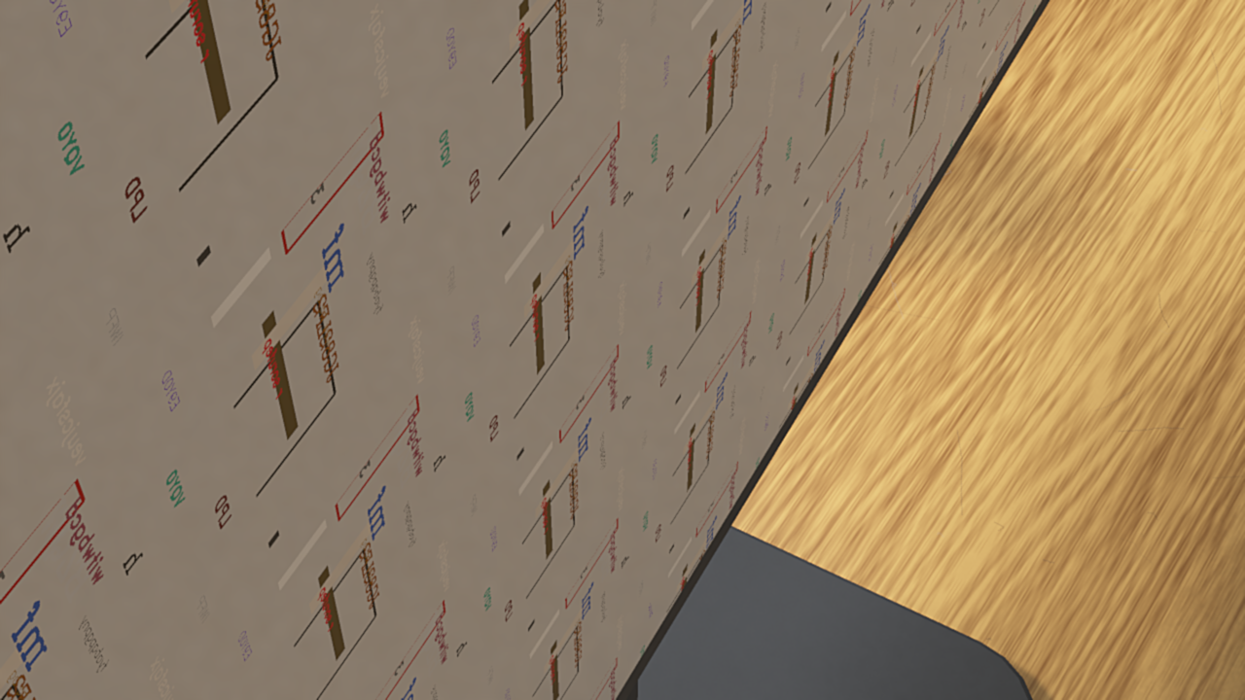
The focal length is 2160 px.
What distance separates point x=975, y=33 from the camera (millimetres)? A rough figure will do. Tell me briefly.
Point x=975, y=33 lies at roughly 536 mm from the camera.
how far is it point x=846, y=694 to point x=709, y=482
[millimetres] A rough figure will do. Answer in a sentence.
The direct distance between point x=846, y=694 and point x=709, y=482 works out to 143 mm.
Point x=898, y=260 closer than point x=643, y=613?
no
